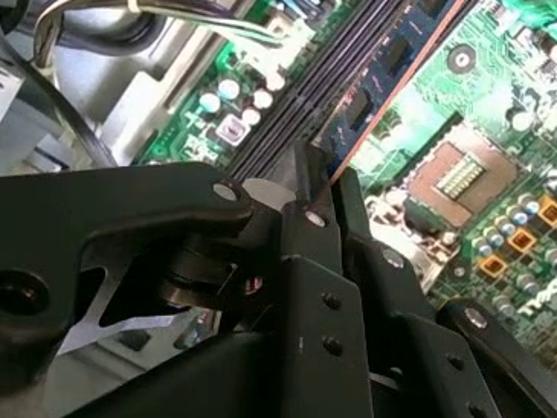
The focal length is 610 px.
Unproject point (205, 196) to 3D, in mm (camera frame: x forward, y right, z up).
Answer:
(109, -13, 2)

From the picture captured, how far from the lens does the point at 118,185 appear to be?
0.316ft

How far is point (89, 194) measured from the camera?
90 mm

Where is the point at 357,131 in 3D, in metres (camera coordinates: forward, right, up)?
(0.157, 0.021, 0.020)

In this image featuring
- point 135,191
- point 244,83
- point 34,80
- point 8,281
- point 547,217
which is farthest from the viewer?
point 547,217

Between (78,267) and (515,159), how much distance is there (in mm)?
230

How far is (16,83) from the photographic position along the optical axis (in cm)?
20.5

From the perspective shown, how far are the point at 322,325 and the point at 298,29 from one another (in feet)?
0.534

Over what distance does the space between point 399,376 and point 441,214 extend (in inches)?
7.67

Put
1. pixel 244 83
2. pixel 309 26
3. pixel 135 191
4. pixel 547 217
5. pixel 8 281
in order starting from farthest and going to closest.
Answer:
pixel 547 217
pixel 244 83
pixel 309 26
pixel 135 191
pixel 8 281

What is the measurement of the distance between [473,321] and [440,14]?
0.078 meters

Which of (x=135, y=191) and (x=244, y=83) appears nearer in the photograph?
(x=135, y=191)

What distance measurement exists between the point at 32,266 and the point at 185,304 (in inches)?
1.53

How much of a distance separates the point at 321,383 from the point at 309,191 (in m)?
0.067

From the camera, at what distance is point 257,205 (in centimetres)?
12.5

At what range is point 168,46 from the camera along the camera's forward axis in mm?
253

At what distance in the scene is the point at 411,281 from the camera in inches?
4.73

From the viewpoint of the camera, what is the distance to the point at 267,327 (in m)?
0.094

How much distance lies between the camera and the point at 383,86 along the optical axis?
0.158 metres

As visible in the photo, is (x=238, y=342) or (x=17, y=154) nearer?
(x=238, y=342)

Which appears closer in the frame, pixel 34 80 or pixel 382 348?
pixel 382 348

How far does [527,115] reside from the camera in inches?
10.00

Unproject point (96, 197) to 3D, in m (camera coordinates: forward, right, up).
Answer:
(0.090, -0.027, 0.002)
